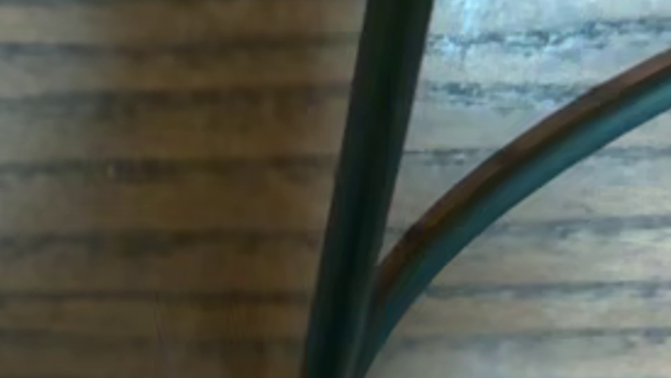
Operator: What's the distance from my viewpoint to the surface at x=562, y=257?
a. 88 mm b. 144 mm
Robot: a
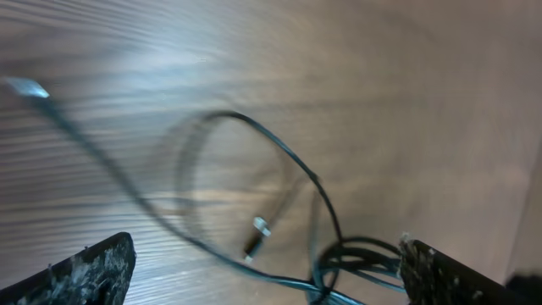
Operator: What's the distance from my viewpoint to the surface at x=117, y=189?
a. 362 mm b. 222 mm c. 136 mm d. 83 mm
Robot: b
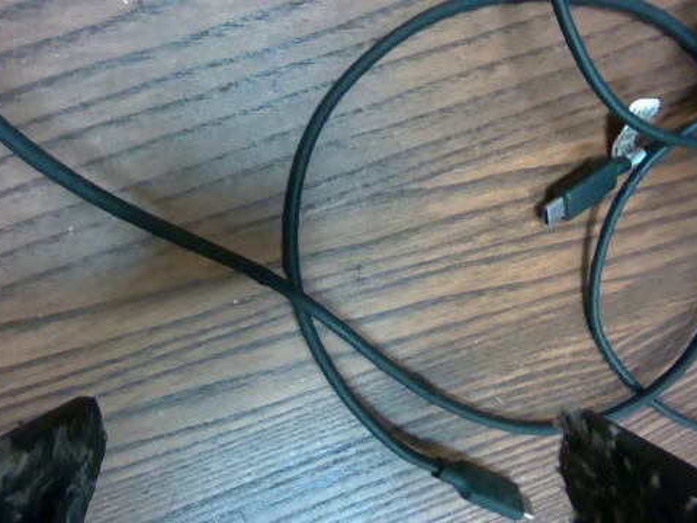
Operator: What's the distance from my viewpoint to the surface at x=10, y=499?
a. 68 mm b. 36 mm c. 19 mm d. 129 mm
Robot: a
